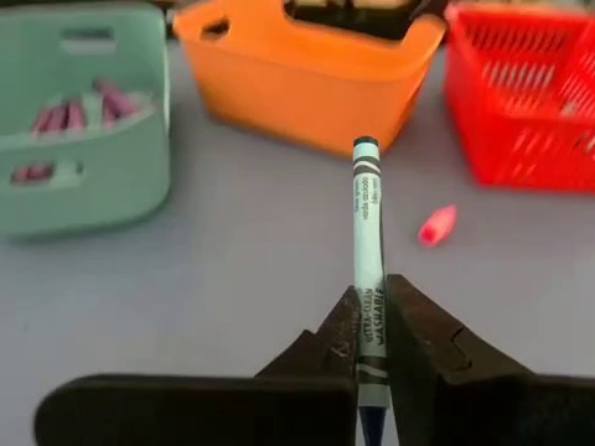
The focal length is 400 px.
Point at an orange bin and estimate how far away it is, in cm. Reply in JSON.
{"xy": [311, 82], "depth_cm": 21.7}
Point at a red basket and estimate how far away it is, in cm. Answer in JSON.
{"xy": [579, 117], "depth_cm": 18.7}
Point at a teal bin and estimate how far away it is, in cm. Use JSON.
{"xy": [31, 53], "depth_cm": 25.2}
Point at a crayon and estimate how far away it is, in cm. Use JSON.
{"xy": [367, 187], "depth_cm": 12.0}
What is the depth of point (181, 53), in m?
0.347
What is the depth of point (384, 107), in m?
0.219
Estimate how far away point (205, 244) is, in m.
0.196
